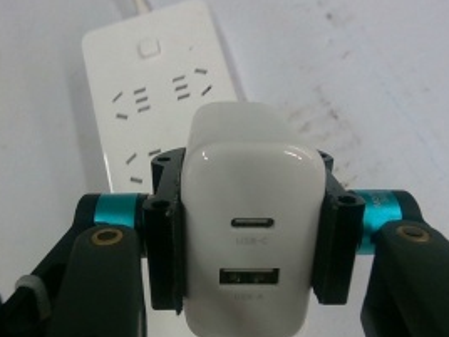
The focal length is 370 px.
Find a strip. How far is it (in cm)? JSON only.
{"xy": [165, 81], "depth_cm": 22.4}
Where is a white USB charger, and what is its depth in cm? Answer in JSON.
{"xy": [247, 235], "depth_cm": 9.0}
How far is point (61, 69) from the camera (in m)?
0.270
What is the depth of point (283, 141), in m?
0.084
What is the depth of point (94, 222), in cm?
9.1
